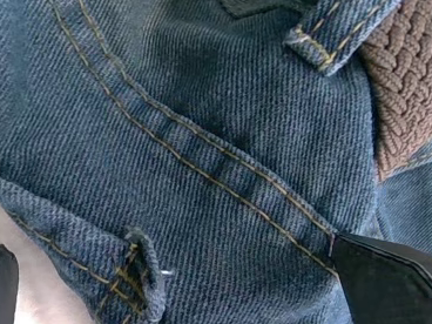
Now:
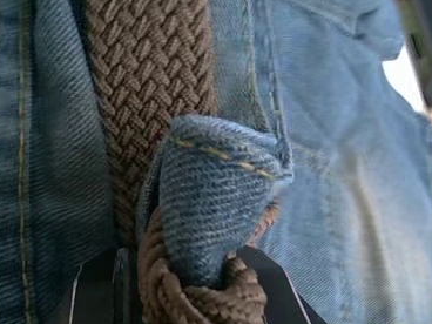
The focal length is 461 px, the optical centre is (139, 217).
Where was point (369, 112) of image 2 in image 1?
out of view
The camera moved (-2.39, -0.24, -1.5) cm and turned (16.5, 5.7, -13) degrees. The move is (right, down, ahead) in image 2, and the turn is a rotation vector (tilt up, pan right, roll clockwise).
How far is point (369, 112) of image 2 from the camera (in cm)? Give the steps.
In image 1: out of view, so can't triangulate
Depth by eye ≈ 29.4 cm
